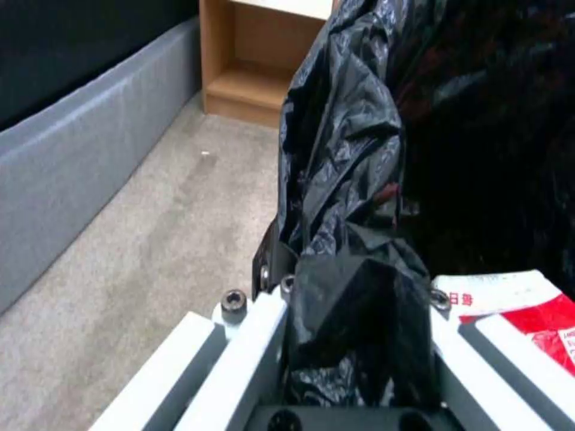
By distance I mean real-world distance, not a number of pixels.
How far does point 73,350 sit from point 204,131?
57.6 cm

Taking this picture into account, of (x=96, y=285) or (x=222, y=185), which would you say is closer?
(x=96, y=285)

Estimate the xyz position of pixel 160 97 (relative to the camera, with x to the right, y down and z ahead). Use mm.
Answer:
(-343, -240, 795)

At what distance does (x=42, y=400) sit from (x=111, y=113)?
0.41 meters

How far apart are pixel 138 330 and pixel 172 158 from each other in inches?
15.92

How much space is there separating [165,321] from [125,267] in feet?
0.42

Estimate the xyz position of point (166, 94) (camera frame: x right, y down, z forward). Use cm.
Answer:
(-33.9, -25.5, 82.5)

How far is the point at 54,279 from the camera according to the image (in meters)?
0.50

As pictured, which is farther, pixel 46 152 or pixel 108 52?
pixel 108 52

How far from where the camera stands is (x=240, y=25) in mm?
1112

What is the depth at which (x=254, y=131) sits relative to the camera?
935 mm

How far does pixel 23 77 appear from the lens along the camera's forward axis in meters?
0.45

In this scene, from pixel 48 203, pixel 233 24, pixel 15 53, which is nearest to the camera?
pixel 15 53

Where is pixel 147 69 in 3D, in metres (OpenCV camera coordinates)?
(-0.342, -0.269, 0.716)

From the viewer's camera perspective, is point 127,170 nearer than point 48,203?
No

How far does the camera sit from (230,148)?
0.85 meters

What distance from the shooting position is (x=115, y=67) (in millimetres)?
638

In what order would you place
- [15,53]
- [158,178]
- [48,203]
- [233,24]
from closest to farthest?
[15,53], [48,203], [158,178], [233,24]

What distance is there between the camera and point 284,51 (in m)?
1.12

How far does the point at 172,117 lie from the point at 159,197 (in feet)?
0.91

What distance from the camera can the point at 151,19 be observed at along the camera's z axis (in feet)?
2.47

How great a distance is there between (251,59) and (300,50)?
199mm

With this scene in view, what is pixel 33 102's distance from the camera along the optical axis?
0.48 metres
